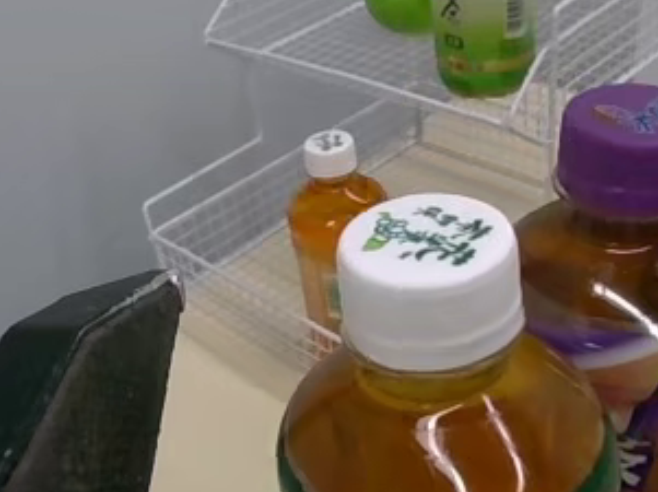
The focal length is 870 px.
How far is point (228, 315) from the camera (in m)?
0.602
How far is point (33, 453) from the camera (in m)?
0.064
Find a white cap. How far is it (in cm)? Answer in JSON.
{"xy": [429, 261], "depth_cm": 14.0}
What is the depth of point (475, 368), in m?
0.143
